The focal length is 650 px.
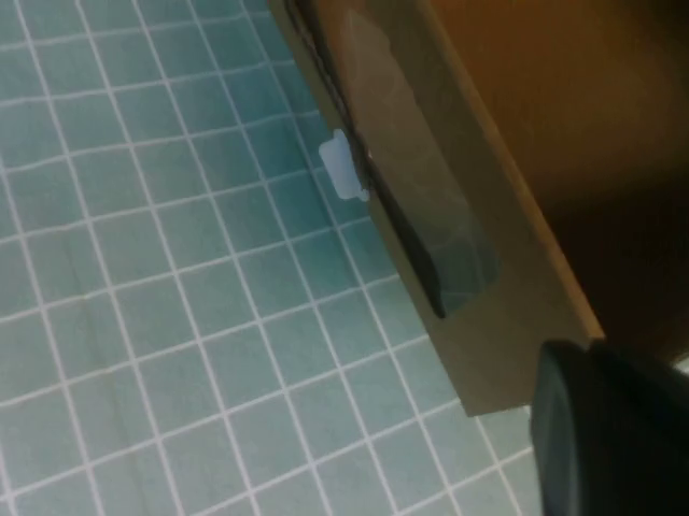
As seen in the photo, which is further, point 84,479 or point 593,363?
point 84,479

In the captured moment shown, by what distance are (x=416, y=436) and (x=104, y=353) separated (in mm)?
206

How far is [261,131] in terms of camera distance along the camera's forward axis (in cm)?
49.0

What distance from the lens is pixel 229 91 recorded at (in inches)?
19.51

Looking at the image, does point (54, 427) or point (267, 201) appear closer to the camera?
point (54, 427)

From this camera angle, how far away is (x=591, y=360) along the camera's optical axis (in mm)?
99

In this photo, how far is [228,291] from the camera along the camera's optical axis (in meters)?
0.433

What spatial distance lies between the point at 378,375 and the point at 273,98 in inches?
8.98

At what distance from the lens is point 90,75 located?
465mm

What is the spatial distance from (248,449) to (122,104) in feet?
0.836

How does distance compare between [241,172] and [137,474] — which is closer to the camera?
[137,474]

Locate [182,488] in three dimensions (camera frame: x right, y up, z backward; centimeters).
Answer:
(-8.8, -12.9, -37.7)

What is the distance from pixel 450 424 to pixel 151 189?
0.853 ft

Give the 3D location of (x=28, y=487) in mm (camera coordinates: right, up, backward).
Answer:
(-166, -121, -355)

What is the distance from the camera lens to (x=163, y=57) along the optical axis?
489mm

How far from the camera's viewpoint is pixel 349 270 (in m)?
0.469

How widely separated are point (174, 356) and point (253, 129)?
0.183 metres

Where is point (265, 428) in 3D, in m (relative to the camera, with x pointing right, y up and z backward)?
(-0.044, -0.102, -0.405)

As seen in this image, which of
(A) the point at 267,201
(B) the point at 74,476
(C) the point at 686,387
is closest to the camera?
(C) the point at 686,387

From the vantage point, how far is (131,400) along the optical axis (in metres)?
0.388

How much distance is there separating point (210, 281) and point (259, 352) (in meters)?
0.058

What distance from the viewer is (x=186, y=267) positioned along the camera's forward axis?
43.1cm

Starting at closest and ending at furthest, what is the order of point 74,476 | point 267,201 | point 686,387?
point 686,387 → point 74,476 → point 267,201
